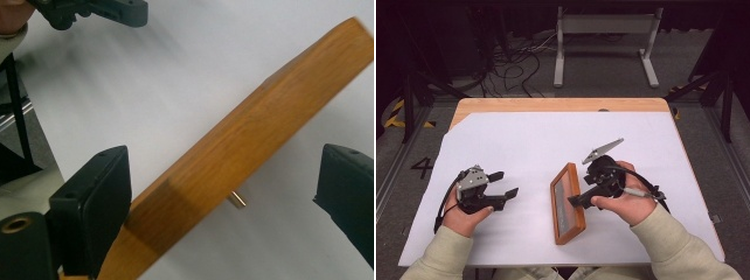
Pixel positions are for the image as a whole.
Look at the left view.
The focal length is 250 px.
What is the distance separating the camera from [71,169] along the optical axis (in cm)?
25.7

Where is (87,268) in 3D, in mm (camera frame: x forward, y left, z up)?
(65, 25, -32)

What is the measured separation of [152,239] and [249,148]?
0.165ft

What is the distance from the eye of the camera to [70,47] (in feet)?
1.021

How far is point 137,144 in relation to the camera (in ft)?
0.805

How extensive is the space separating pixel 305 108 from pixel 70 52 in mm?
296

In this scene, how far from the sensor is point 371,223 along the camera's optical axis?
0.068 metres

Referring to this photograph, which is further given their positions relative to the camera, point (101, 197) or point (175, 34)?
point (175, 34)

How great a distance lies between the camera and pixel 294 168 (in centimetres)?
19.9

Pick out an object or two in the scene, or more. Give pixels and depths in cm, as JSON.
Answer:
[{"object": "small brass peg", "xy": [238, 199], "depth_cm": 19.9}]

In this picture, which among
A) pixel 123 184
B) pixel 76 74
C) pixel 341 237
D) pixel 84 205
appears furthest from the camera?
pixel 76 74

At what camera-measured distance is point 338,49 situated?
97mm

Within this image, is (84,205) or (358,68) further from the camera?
(358,68)

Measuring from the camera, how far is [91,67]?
29.2cm

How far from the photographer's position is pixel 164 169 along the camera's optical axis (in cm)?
22.9

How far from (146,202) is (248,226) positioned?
12.6 cm

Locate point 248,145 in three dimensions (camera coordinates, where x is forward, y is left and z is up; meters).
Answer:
(0.094, -0.023, -0.002)

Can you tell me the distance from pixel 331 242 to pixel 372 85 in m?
0.132
